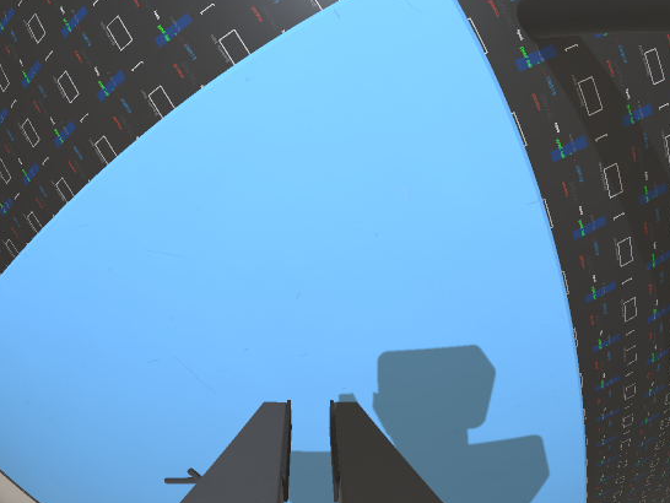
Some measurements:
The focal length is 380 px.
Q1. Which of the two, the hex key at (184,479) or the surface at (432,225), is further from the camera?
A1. hex key at (184,479)

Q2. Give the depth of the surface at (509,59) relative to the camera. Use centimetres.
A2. 61.9

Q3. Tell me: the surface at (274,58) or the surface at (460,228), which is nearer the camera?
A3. surface at (274,58)

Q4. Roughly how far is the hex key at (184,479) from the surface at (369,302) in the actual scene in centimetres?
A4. 20.9

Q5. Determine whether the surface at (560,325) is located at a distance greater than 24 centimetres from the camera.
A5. no

